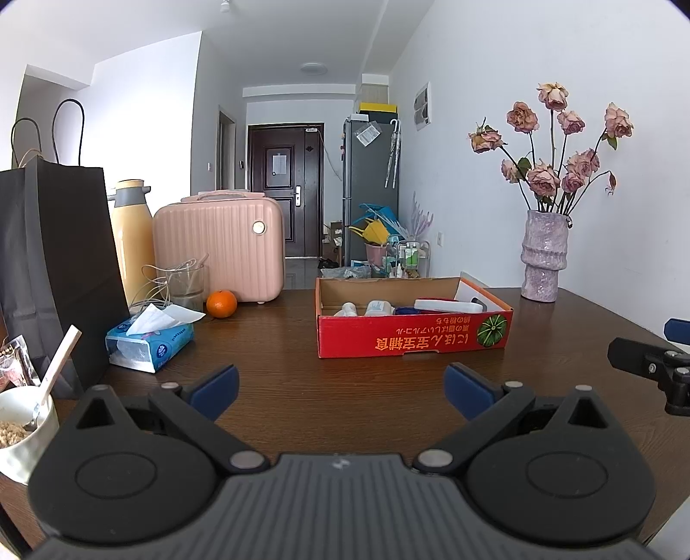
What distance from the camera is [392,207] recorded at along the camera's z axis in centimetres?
325.4

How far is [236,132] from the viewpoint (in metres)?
3.959

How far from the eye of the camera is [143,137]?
2372 mm

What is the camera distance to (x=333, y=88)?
4075 mm

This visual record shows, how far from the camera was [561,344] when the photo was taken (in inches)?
19.89

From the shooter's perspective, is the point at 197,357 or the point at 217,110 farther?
the point at 217,110

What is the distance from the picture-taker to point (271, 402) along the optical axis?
375 millimetres

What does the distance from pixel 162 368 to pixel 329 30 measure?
3.284 meters

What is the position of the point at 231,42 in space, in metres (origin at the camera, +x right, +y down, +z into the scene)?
(-1.155, -2.548, 2.499)

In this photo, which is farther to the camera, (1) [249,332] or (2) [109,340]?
(1) [249,332]

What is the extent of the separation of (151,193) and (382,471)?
3.181m

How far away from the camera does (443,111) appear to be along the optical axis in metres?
1.847

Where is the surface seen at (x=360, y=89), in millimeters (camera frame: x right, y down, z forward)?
(229, -2482, 3503)

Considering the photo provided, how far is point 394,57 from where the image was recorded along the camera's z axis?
2825mm

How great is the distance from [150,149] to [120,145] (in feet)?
1.268

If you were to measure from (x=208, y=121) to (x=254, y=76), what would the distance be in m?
1.374

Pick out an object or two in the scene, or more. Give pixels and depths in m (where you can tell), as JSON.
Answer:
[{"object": "black paper bag", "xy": [51, 267]}, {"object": "tissue pack", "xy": [148, 340], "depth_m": 0.402}, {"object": "glass", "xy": [186, 282]}, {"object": "pink case", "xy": [220, 247], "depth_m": 0.659}, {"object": "red cardboard box", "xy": [414, 340], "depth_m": 0.487}, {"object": "yellow flask", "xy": [129, 241], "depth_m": 0.634}]

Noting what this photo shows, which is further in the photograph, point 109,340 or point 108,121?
point 108,121
